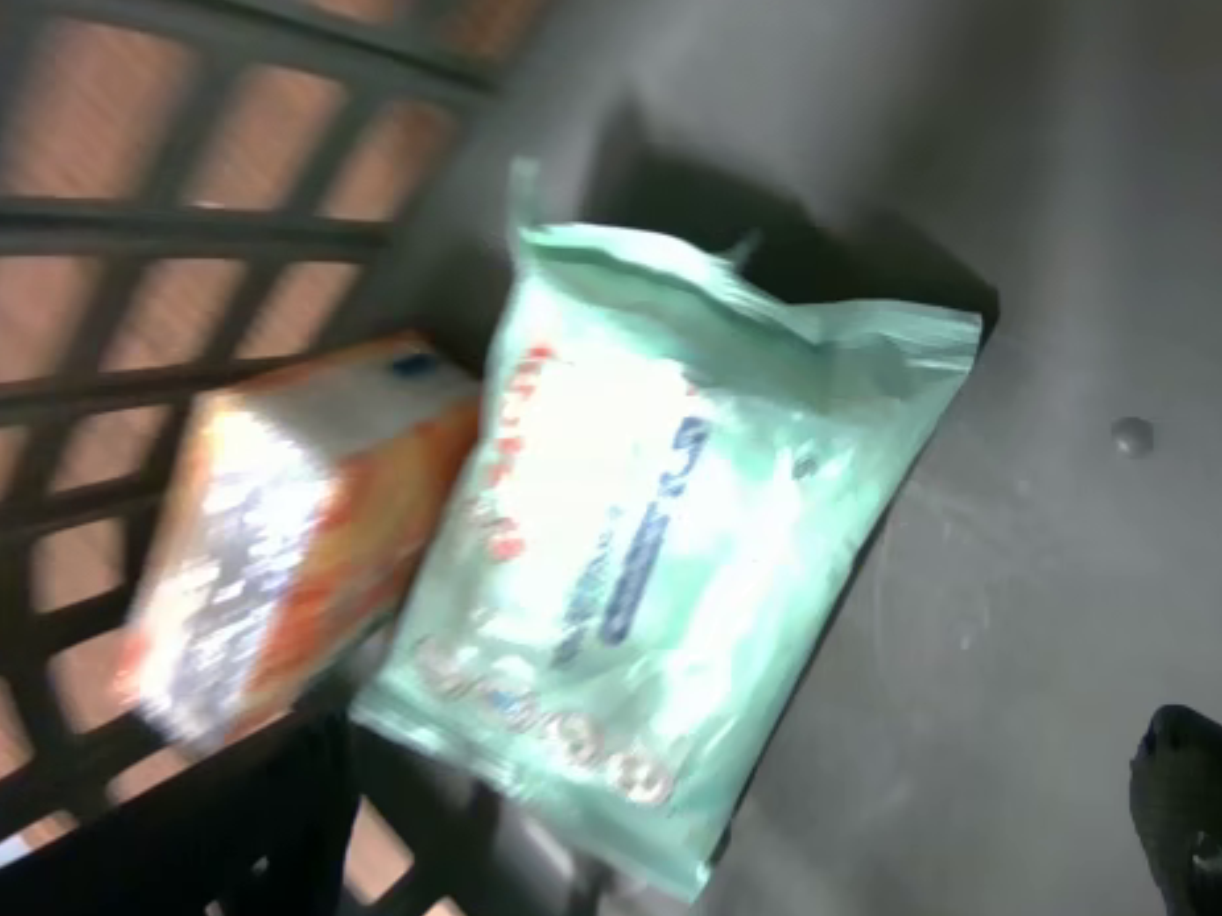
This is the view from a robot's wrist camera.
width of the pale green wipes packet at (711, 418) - 7 cm
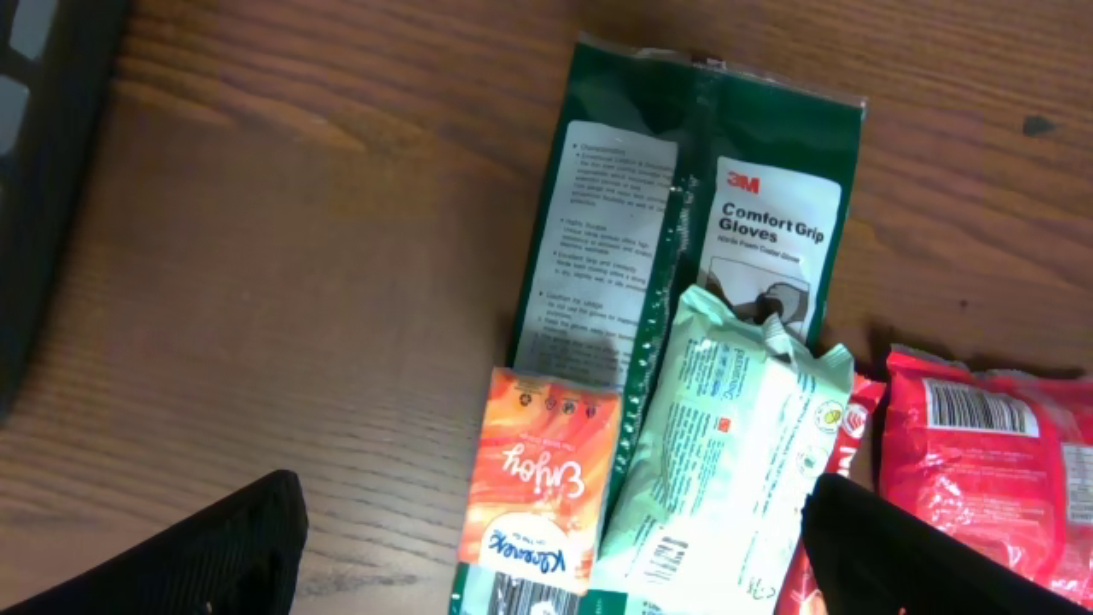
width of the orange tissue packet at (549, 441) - 5 cm
